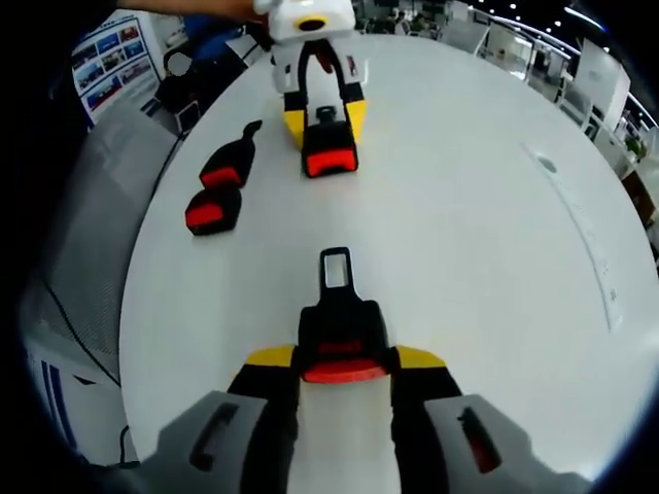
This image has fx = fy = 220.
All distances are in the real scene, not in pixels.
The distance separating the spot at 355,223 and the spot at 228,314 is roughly 12.3 cm.
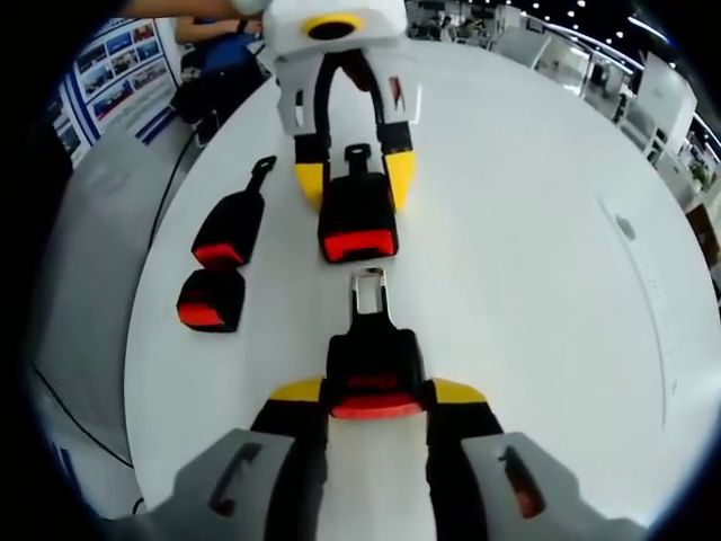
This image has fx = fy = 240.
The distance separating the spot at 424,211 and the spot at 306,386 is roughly 15.2 cm.
